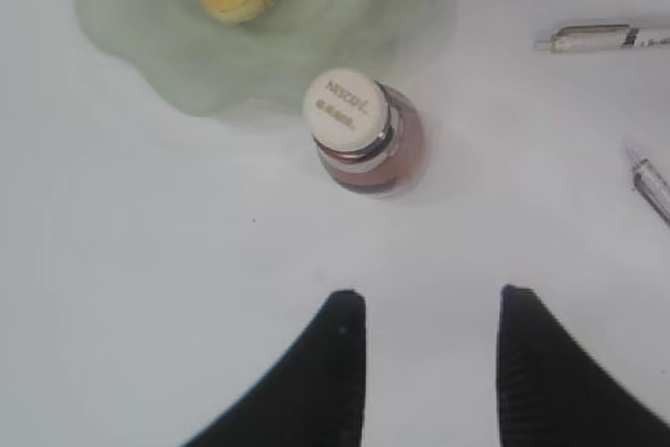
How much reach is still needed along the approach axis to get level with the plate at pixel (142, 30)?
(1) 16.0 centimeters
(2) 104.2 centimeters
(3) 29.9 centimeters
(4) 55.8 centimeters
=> 3
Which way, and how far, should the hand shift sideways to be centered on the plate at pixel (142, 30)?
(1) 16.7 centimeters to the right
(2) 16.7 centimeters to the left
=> 2
